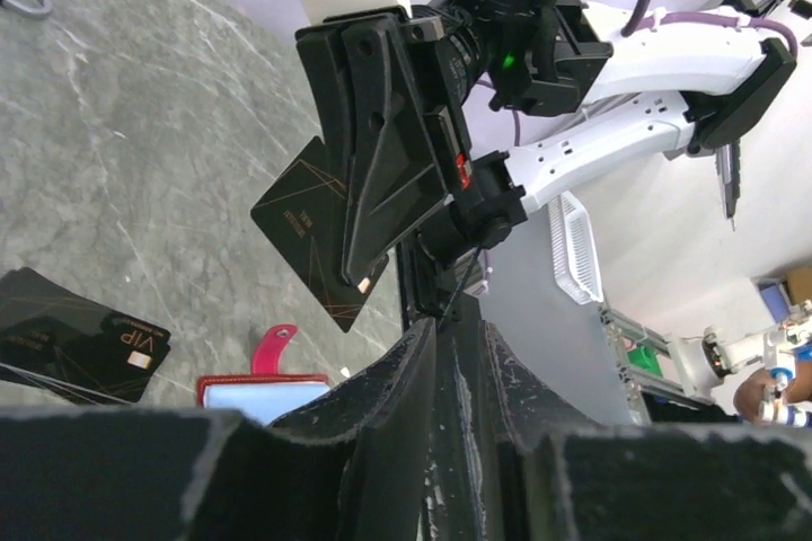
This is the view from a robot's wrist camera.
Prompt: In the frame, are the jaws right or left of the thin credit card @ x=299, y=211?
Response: right

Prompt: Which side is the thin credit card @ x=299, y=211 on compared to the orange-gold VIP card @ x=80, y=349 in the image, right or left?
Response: right

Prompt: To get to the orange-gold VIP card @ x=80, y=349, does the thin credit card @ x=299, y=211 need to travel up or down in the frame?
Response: down

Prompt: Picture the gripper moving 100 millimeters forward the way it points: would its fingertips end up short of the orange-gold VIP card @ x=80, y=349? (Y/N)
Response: N

